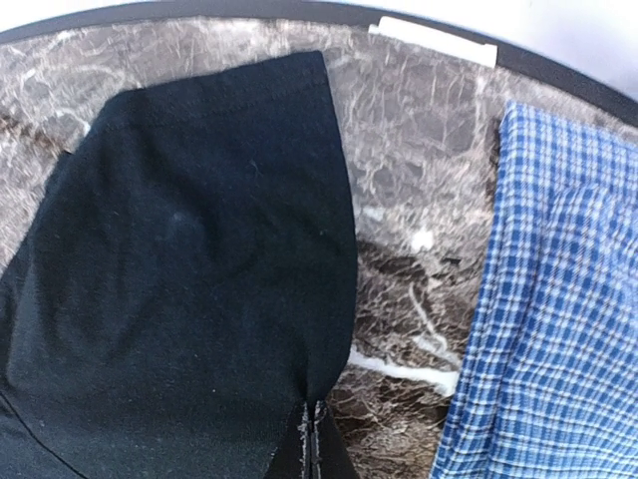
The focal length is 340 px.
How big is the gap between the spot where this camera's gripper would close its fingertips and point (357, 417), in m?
0.028

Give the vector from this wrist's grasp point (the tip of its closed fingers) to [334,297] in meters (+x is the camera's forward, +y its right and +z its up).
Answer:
(0.022, 0.008, 0.032)

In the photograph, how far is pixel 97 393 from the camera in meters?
0.113

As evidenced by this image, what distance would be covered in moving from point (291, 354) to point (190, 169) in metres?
0.078

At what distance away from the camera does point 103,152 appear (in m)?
0.127

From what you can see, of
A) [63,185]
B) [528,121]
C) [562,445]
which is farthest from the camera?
[63,185]

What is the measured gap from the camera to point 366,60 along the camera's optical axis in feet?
0.419

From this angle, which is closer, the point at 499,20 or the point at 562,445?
the point at 562,445

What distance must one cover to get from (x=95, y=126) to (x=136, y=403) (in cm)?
12.2

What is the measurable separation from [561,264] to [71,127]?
0.220m

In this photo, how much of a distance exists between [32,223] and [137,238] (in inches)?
3.02

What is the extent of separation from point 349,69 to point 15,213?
189 mm

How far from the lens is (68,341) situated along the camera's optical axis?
116 mm

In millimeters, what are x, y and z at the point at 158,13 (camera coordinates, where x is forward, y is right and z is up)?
(161, -92, 137)

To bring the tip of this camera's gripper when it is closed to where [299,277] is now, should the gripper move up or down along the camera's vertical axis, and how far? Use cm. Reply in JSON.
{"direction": "up", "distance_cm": 3.9}

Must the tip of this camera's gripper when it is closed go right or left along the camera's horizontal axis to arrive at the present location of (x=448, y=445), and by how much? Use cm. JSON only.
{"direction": "right", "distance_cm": 4.9}

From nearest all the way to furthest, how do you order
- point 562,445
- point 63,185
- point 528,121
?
point 562,445 < point 528,121 < point 63,185

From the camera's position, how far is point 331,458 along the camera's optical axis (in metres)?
0.063

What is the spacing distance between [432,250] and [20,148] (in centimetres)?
22.4

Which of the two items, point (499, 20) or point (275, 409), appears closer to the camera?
point (275, 409)

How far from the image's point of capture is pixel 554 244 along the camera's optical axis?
0.292 feet

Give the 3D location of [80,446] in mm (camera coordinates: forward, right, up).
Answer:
(112, -105, -94)

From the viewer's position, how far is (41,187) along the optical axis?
14.0 cm

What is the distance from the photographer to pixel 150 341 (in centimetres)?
11.5

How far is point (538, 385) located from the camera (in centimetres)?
8.9

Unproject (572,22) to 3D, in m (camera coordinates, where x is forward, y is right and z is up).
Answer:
(0.110, 0.130, 0.107)
